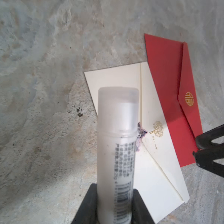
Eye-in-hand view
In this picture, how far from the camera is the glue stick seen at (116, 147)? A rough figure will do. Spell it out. Sixty-eight millimetres.
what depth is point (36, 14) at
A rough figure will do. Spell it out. One hundred sixty millimetres.
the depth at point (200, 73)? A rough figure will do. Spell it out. Two hundred eighty millimetres.
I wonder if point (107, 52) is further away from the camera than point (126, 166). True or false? True.
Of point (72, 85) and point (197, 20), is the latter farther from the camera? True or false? True.
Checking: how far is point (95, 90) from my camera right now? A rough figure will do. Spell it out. One hundred seventy-one millimetres.
